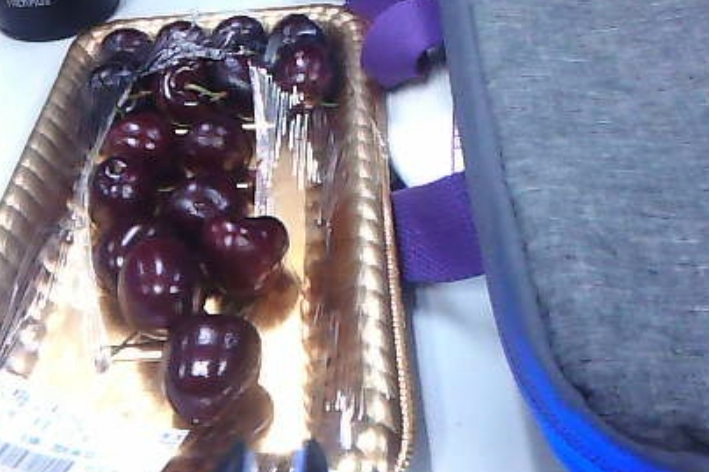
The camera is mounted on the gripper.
If the camera image were mistakenly flipped horizontally, would the grey pouch at <655, 64> appear to the left or right of the gripper?

left

Is the claim 'the grey pouch at <655, 64> is not on the left side of the photo' correct?

yes

